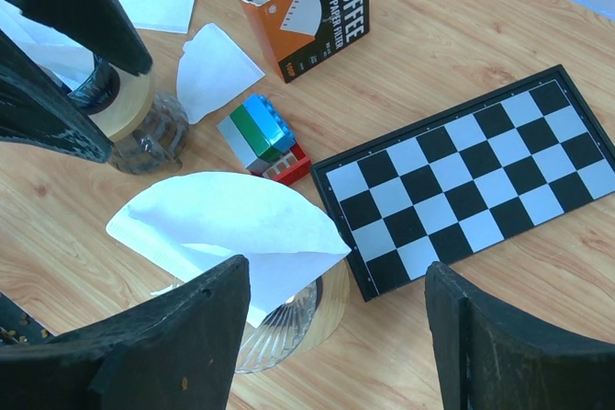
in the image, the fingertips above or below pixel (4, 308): Above.
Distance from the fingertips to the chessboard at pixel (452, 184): 30.3 centimetres.
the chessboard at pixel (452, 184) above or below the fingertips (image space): Above.
